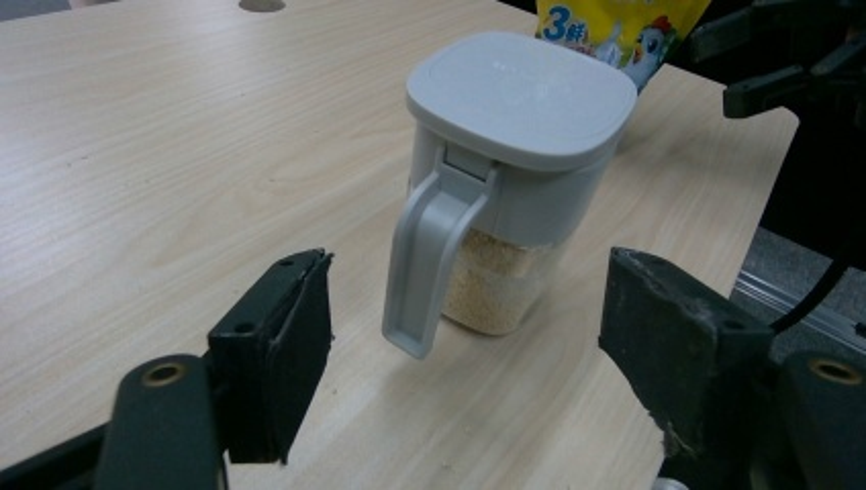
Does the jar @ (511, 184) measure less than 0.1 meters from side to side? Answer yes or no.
Yes.
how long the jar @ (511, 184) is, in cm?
Around 14 centimeters, longest side.
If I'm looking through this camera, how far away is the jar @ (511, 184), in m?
Estimated at 0.15 meters.
